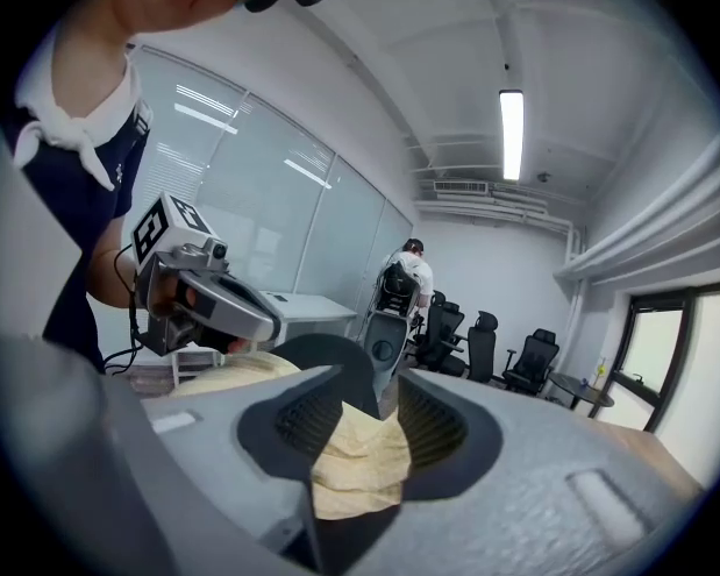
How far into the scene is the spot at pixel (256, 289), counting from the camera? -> 1.66 m
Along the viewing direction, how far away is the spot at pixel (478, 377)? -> 1.34 m
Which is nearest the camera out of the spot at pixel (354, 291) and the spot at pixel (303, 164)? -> the spot at pixel (303, 164)
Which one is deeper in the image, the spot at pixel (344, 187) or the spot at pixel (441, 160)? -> the spot at pixel (441, 160)
